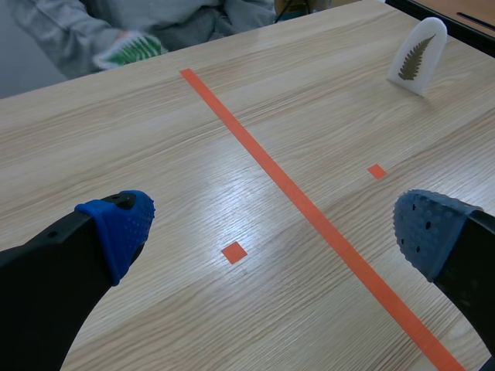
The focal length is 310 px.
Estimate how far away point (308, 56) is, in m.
0.507
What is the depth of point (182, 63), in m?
0.485
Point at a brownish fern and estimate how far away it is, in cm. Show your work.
Pixel: (410, 69)
Opposite edges: (405, 79), (423, 40)
Span in the image = sqrt((423 - 405)^2 + (79 - 40)^2) = 43 px
Real span ≈ 5.8 cm
Distance = focal length * real span / span in the image = 310 * 5.8 / 43 = 41.8 cm
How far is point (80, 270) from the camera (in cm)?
7.8
